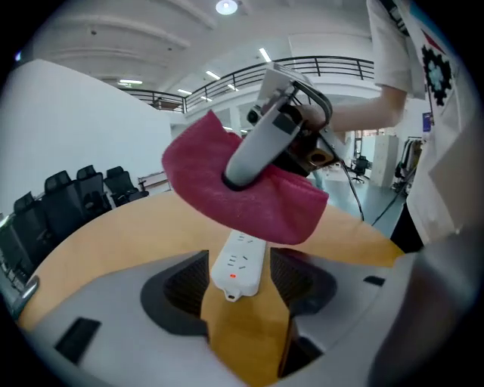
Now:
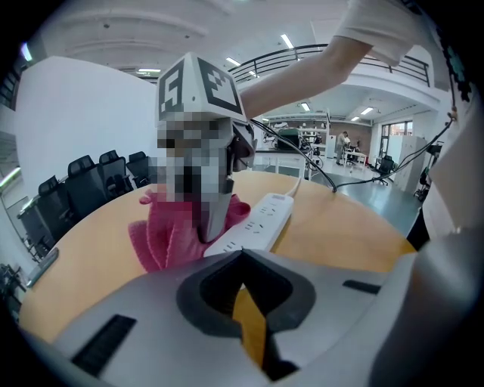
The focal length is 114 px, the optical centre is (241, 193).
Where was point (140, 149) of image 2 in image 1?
[117, 163]
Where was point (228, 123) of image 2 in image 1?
moved
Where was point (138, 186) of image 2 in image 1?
[116, 204]
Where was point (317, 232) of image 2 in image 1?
hidden
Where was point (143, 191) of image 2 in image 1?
[123, 210]
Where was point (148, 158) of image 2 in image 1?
[127, 173]
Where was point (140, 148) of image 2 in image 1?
[118, 162]
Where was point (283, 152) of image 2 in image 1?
hidden
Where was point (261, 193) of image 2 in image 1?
hidden
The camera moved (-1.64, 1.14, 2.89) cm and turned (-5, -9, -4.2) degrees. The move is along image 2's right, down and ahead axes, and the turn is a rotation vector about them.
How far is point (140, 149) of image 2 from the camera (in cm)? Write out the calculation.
Same point in image 1: (117, 163)
Lens distortion: too large to triangulate
Estimated depth ≈ 205.5 cm
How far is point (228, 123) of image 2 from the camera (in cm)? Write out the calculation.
Same point in image 1: it moved, so can't triangulate
Estimated depth ≈ 11.5 cm
